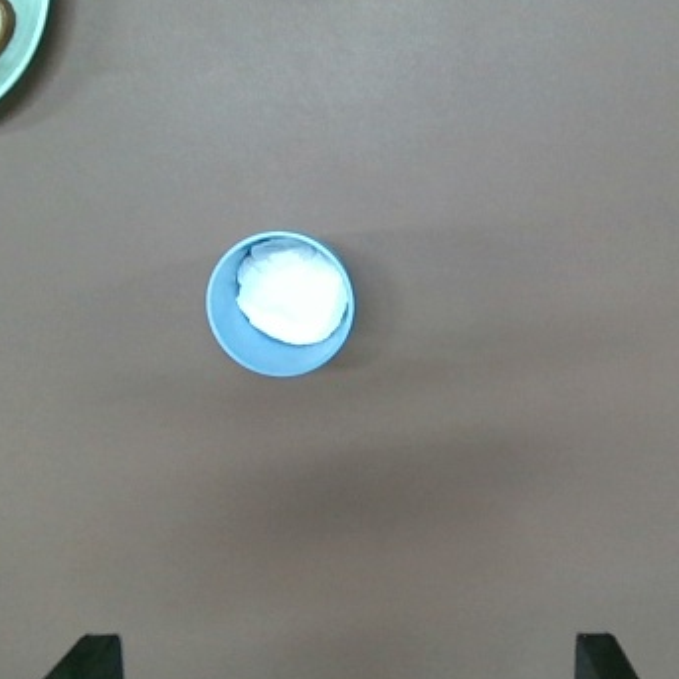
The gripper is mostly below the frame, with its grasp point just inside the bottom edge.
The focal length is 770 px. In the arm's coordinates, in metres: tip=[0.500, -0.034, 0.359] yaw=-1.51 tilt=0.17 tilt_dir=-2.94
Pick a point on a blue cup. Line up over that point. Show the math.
Blue cup: pixel (268, 357)
Where the gripper would land: (370, 316)
Offset right in the image ≈ -0.067 m
Offset up in the image ≈ -0.021 m
Image right, in the arm's axes = (cos(yaw), sin(yaw)) = (cos(-1.51), sin(-1.51)) = (0.061, -0.998)
Image up, in the arm's axes = (-sin(yaw), cos(yaw)) = (0.998, 0.061)
Move = offset right · image right + offset up · image up = -0.067 · (0.061, -0.998) + (-0.021) · (0.998, 0.061) = (-0.025, 0.066) m
New position = tip + move = (0.500, -0.034) + (-0.025, 0.066) = (0.475, 0.032) m
Length of the move = √((-0.025)² + 0.066²) = 0.071 m
Lined up before moving (within 0.02 m)? 0.071 ≥ 0.02, so no
